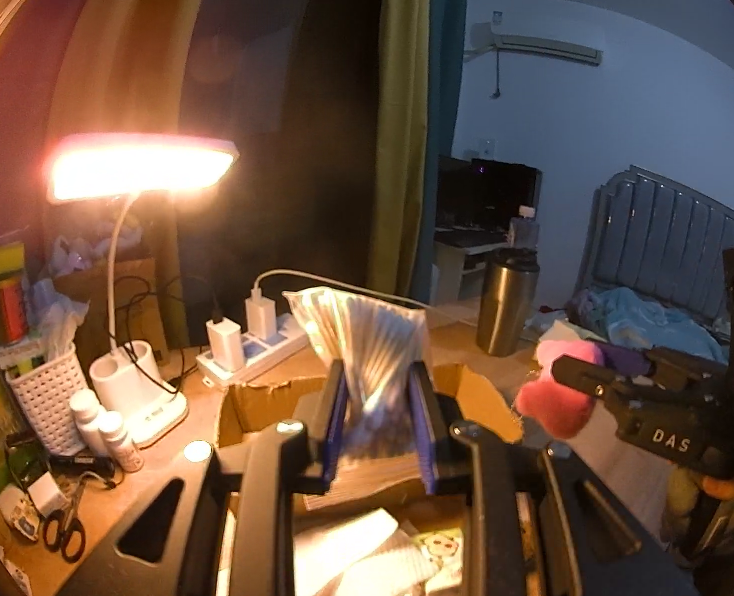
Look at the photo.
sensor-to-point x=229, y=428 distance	244 millimetres
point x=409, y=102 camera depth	816 millimetres
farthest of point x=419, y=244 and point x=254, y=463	Point x=419, y=244
